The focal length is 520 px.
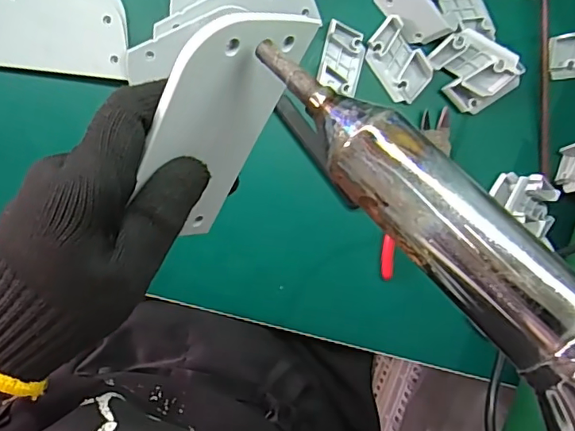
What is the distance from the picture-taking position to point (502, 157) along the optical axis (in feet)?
1.599

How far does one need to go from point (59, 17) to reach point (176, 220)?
276 mm

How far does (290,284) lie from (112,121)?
30.1cm

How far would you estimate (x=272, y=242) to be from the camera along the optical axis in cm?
46.7

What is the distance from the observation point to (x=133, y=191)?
8.57 inches

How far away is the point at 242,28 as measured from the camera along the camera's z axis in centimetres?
20.4

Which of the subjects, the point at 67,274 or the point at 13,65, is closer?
the point at 67,274

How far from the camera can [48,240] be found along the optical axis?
188 mm

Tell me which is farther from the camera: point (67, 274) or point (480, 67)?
point (480, 67)

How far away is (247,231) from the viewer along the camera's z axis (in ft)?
1.517

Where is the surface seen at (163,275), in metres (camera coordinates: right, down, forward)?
(-0.110, 0.053, 0.446)

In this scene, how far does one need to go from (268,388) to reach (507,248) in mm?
275

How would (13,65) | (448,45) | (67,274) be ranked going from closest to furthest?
(67,274)
(13,65)
(448,45)

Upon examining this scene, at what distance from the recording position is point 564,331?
0.488 feet

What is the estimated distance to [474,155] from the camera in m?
0.481

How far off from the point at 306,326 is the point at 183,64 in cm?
32.7

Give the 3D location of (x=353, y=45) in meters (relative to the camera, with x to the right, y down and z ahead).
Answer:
(0.054, -0.141, 0.444)

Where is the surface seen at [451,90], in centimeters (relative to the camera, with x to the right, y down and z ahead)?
(13.8, -10.6, 46.2)

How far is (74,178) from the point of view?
7.45 inches

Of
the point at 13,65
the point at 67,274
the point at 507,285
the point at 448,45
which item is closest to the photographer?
the point at 507,285

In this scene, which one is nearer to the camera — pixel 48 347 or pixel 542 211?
pixel 48 347

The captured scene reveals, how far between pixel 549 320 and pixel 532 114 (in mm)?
379

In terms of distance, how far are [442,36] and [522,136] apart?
0.392 ft
